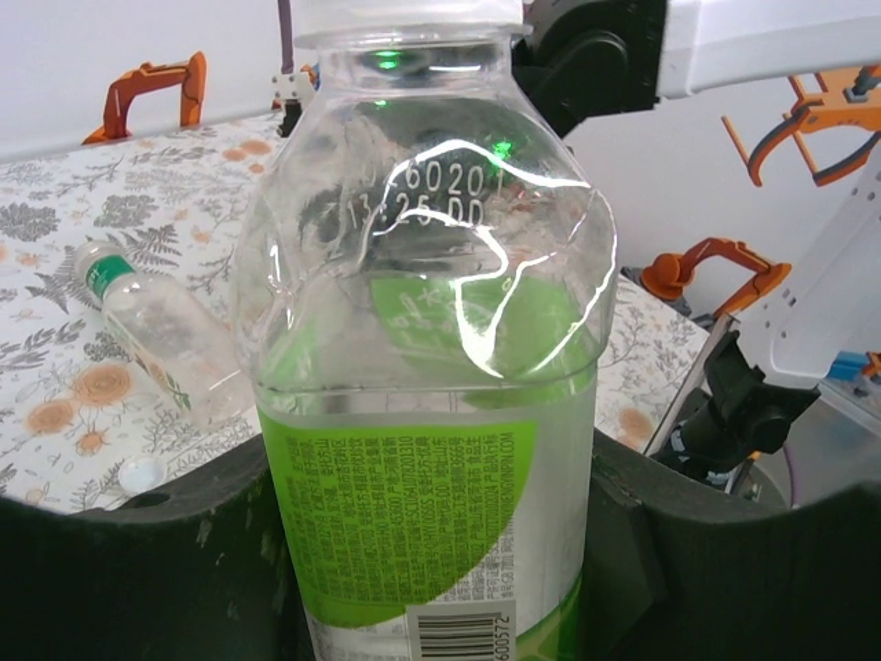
Quick check: is the green label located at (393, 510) less than 60 mm wide?
a: Yes
b: No
=> a
In this photo, which way must the barcode travel vertically to reach the green label: up or down?
a: down
b: up
=> b
where is the green label located at (393, 510) relative to the bottle located at (423, 278) in camera left/right, up/down, forward/back terms?
a: left by 4 mm, up by 31 mm, forward by 5 mm
b: left by 4 mm, down by 31 mm, forward by 5 mm
=> b
